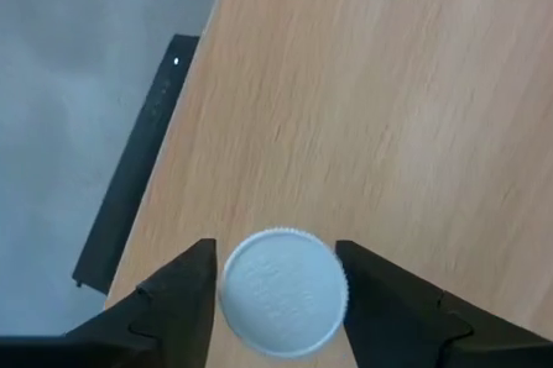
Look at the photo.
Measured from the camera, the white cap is 7 cm away.
